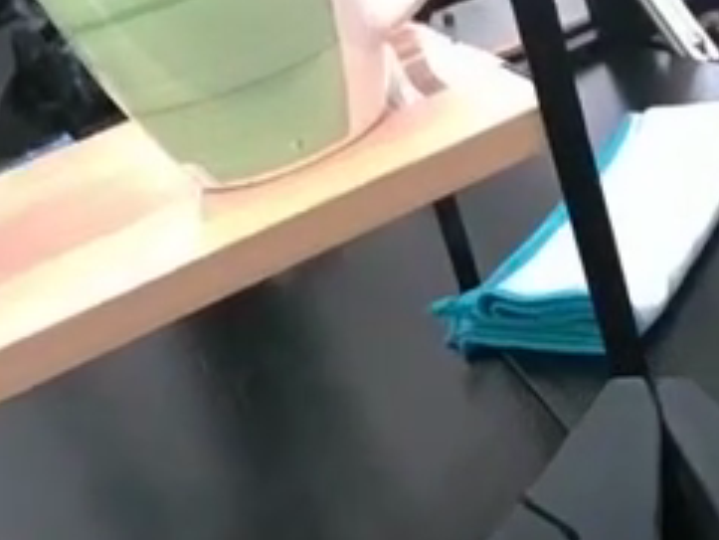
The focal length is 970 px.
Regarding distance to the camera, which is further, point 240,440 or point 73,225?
point 240,440

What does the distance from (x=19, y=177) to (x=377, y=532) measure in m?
0.183

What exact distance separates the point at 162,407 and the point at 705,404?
0.451 metres

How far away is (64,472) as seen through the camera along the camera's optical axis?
1.651 feet

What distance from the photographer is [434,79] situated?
0.981 ft

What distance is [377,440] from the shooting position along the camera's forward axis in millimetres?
414

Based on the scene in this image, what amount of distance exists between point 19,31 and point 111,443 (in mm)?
211

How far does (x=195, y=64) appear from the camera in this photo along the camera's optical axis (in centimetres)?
24.6

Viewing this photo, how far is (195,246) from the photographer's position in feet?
0.805

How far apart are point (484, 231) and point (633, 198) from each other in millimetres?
105

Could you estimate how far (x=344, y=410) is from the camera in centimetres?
44.4

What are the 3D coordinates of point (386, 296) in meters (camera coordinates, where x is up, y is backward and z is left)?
(-0.014, -0.526, -0.017)

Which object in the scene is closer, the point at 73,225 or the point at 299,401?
the point at 73,225

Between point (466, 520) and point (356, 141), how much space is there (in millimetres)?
148

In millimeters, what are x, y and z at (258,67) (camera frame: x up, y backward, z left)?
(50, -248, 23)

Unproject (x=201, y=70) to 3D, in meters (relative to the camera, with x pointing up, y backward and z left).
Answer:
(0.049, -0.247, 0.037)

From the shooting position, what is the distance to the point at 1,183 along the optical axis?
15.20 inches

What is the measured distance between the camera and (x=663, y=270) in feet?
1.330

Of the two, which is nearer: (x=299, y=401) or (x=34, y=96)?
(x=299, y=401)

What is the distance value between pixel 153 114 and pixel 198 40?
29 millimetres

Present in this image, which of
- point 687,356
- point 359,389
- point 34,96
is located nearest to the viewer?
point 687,356

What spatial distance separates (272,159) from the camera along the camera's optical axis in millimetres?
264

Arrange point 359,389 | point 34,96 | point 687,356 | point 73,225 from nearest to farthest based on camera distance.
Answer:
point 73,225
point 687,356
point 359,389
point 34,96
